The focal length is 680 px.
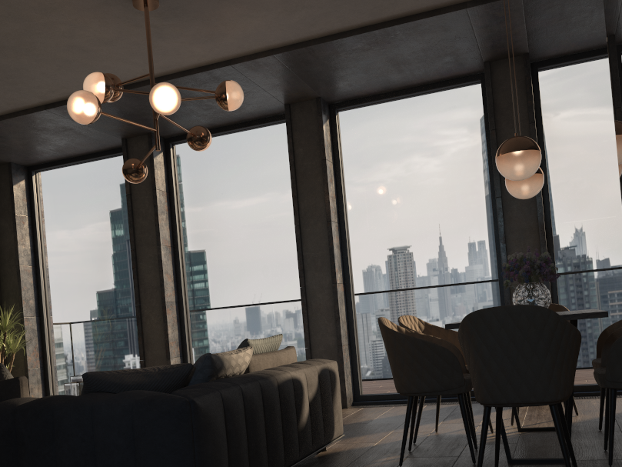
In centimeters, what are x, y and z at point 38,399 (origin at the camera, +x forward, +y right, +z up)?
(298, -123, -74)

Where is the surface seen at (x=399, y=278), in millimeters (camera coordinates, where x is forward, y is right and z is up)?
(6610, 860, -443)

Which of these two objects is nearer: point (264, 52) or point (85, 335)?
point (264, 52)

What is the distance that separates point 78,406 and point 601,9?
4745mm

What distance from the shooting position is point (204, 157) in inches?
294

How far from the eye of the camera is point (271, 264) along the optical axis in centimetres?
709

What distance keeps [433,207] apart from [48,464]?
4.55 metres

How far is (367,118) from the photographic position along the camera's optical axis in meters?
6.88

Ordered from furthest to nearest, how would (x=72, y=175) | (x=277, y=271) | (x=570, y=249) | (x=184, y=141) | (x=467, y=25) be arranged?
(x=72, y=175) → (x=184, y=141) → (x=277, y=271) → (x=570, y=249) → (x=467, y=25)

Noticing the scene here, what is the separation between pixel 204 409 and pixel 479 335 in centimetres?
125

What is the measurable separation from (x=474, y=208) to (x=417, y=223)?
1.79ft

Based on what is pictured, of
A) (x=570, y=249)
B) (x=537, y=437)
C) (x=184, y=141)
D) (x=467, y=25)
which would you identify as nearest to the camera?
(x=537, y=437)

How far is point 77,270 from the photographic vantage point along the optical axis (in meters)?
7.93

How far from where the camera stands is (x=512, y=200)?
6065 mm

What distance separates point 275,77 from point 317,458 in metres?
3.46

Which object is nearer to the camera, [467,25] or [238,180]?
[467,25]

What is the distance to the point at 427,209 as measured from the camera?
259 inches

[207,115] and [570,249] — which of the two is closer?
[570,249]

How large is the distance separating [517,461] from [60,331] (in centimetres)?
603

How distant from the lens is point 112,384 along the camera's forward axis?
9.95 ft

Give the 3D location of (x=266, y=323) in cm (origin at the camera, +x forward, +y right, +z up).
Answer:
(704, -47, -94)

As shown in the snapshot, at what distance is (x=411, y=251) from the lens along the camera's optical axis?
6.59 meters

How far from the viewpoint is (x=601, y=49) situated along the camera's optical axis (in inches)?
243
